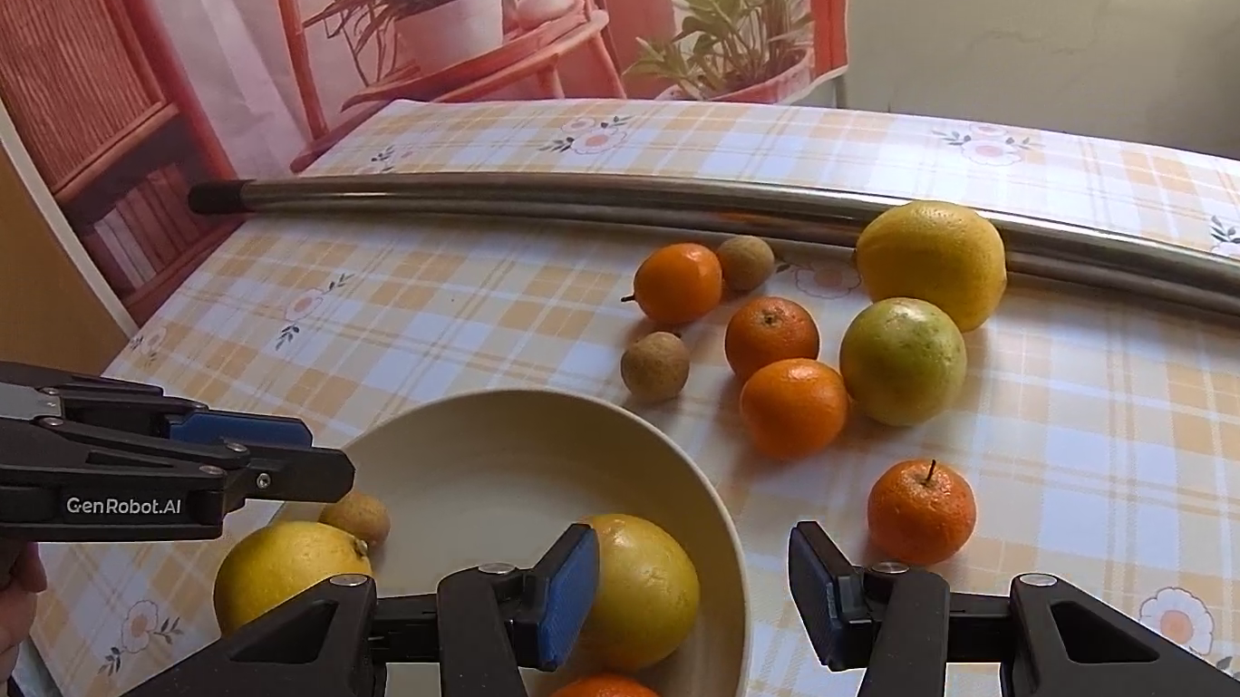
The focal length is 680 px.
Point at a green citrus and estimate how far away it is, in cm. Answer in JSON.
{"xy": [900, 363], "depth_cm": 22.9}
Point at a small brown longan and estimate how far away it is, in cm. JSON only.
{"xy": [356, 517], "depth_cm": 23.1}
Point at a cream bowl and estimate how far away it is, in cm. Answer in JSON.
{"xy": [507, 452], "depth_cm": 26.1}
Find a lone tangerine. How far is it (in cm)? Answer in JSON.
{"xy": [919, 513], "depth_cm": 19.9}
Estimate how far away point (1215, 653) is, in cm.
16.2
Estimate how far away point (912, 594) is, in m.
0.09
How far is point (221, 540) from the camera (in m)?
0.27
